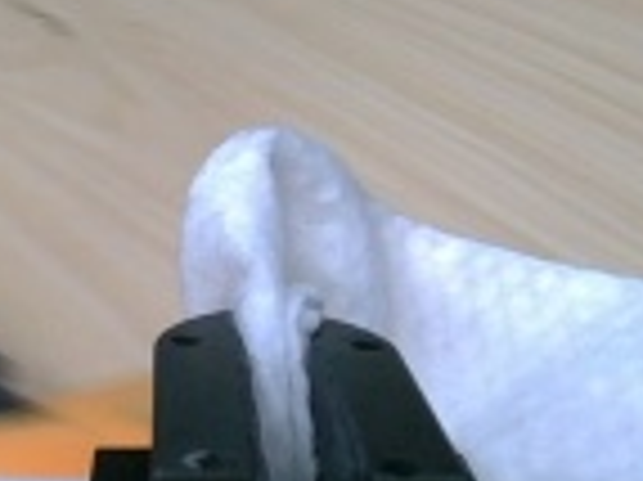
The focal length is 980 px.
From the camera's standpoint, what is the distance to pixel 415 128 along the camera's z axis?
13.03 inches

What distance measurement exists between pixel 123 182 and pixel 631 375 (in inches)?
8.36

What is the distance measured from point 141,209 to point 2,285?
0.05 m

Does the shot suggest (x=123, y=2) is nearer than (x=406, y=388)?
No

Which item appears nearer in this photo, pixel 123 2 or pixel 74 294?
pixel 74 294

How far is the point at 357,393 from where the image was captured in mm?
89

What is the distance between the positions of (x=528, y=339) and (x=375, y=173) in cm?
17.1

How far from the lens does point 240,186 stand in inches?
4.95

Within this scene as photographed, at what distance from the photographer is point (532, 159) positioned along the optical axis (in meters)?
0.31

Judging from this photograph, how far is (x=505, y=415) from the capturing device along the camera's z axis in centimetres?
14.0

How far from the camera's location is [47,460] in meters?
0.10

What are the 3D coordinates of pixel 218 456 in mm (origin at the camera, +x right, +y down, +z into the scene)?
(-8, 17, 75)

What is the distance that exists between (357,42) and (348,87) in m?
0.03

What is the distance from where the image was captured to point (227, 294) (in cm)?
11.8

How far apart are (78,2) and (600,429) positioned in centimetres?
33.2

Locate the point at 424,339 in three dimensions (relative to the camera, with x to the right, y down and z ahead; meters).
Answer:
(0.015, 0.015, 0.149)

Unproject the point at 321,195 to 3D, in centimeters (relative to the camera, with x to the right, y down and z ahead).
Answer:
(-0.1, -0.6, 13.8)

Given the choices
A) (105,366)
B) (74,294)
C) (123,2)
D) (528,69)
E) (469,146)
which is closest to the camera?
(105,366)

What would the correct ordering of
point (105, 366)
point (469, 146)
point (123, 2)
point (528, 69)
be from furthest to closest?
point (123, 2) > point (528, 69) > point (469, 146) > point (105, 366)

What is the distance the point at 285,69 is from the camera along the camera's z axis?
36.2 cm

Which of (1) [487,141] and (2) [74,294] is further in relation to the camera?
(1) [487,141]

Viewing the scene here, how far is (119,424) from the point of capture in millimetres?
112

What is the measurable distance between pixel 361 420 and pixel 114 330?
0.20 m
